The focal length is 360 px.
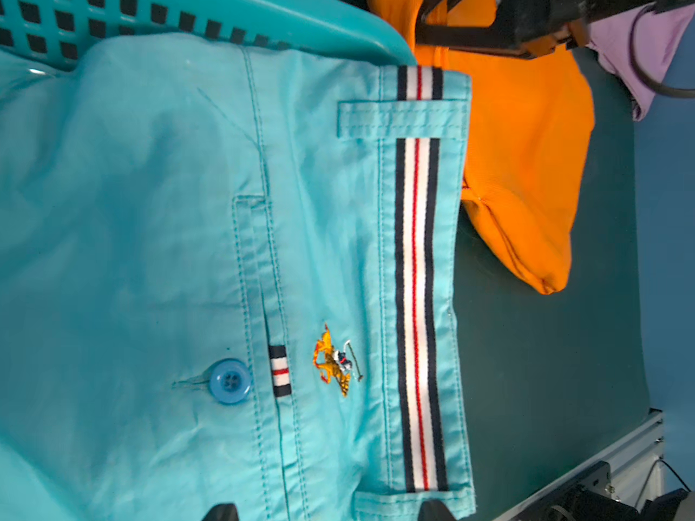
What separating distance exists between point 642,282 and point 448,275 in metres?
0.632

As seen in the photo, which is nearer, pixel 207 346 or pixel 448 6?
pixel 207 346

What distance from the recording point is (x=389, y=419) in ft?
0.544

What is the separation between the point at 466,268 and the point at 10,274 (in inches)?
13.20

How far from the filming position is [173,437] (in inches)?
4.81

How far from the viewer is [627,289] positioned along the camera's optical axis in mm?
557

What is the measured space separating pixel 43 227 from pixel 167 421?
0.084 m

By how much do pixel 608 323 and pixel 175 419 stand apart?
1.919 ft

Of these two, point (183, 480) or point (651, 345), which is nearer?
point (183, 480)

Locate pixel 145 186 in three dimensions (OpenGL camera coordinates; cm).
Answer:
(-7.9, 2.7, -14.0)

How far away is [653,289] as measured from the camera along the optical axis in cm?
61.9

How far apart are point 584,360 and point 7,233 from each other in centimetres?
57.5

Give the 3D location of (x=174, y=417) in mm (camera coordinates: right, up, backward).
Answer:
(-62, -53, -124)

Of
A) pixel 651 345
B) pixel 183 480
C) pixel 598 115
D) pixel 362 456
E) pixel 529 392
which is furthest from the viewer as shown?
pixel 651 345

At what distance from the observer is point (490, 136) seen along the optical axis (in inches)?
13.32

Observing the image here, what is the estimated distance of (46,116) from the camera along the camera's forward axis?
0.143m

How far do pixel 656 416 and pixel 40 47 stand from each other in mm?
843

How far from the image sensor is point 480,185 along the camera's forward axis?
314mm

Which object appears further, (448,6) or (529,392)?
(529,392)

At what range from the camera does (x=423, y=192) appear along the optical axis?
0.171 meters

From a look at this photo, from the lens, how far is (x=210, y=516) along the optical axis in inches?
3.22

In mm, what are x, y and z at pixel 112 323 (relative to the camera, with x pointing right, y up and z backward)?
(-88, -22, -131)

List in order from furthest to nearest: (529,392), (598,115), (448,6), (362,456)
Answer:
(598,115), (529,392), (448,6), (362,456)
